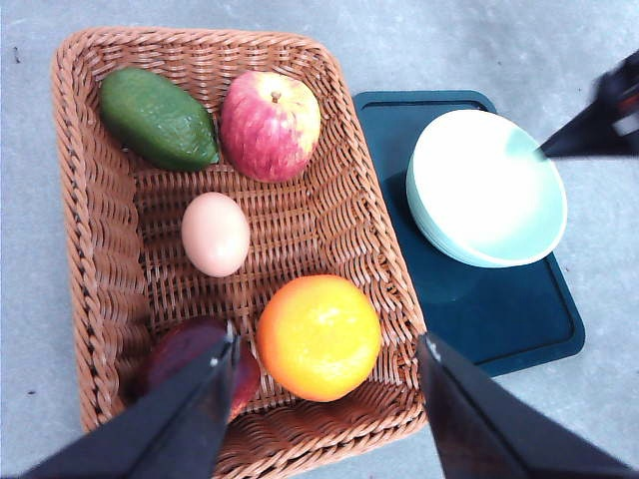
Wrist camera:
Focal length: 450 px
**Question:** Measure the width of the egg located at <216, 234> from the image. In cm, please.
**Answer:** Around 4.2 centimetres across.

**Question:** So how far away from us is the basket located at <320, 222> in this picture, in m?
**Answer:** About 0.353 metres.

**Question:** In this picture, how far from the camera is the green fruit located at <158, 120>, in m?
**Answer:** 0.293 metres or so.

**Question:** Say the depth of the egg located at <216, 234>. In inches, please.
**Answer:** The egg located at <216, 234> sits about 11.4 inches away.

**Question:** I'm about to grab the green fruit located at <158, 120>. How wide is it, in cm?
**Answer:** 5.3 centimetres, roughly.

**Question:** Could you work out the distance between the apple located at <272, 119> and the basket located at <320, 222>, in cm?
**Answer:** About 9.2 centimetres apart.

